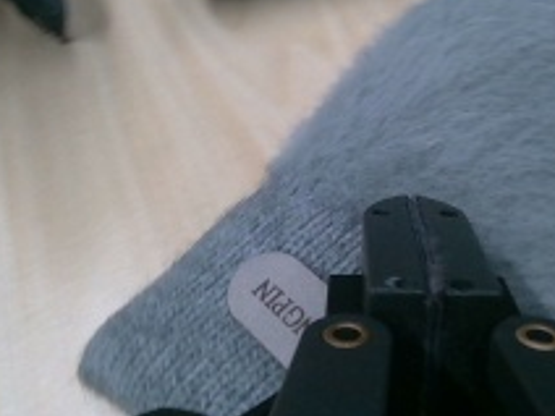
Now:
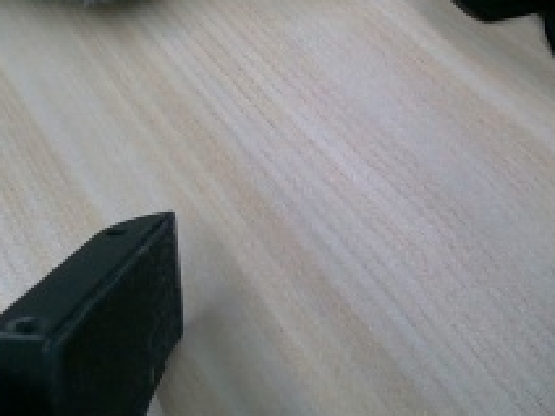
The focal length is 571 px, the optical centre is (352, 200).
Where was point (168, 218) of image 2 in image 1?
on the gripper
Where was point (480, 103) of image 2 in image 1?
out of view
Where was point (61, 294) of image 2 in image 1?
on the gripper
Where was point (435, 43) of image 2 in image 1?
out of view
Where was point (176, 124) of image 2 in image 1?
out of view
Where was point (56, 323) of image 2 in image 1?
on the gripper
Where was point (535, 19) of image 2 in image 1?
out of view
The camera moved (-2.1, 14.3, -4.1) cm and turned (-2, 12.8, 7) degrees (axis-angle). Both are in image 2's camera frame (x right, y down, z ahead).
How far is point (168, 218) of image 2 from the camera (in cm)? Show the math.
In image 1: it moves with the camera, so can't triangulate
Estimated depth ≈ 8.2 cm
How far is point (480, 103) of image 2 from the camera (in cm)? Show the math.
In image 1: out of view, so can't triangulate
Estimated depth ≈ 12.7 cm
